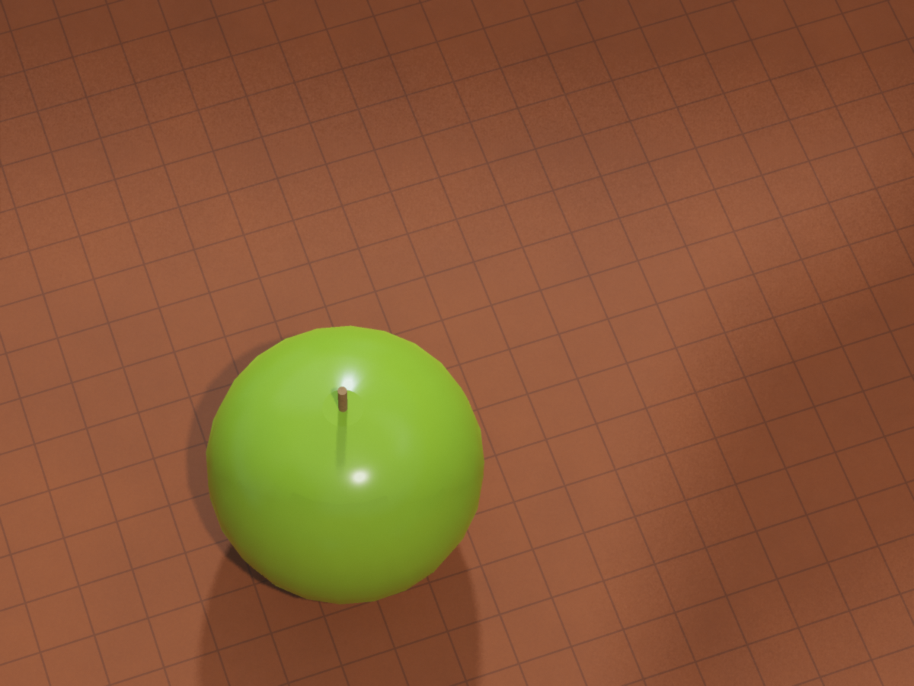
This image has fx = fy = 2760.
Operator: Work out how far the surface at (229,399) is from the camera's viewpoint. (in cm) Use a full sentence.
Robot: The camera is separated from the surface at (229,399) by 74.6 centimeters.
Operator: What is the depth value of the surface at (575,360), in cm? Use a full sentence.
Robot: The distance between the lens and the surface at (575,360) is 81.5 centimeters.
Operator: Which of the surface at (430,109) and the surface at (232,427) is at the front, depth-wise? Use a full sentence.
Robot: Comparing how far the surface at (430,109) and the surface at (232,427) are from the camera, the nearer is the surface at (232,427).
